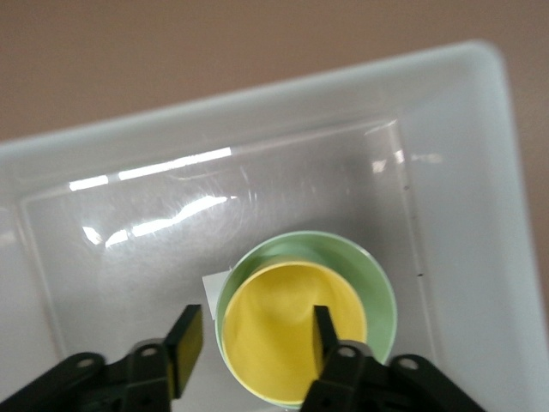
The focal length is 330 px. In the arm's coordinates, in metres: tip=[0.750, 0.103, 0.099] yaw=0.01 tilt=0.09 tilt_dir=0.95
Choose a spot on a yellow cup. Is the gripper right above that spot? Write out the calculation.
Yellow cup: at (268, 322)
Going straight down, the gripper lands at: (257, 291)
Offset right in the image ~ 0.008 m
Offset up in the image ~ -0.022 m
Image right, in the arm's axes = (cos(yaw), sin(yaw)) = (cos(0.01), sin(0.01)) = (1.000, 0.010)
Image up, in the arm's axes = (-sin(yaw), cos(yaw)) = (-0.010, 1.000)
Move = offset right * image right + offset up * image up = 0.008 * (1.000, 0.010) + (-0.022) * (-0.010, 1.000) = (0.008, -0.022) m
Target = tip + move = (0.750, 0.103) + (0.008, -0.022) = (0.758, 0.081) m
Distance to move = sqrt(0.008**2 + (-0.022)**2) = 0.023 m
Lined up (within 0.02 m)? 0.023 >= 0.02, so no
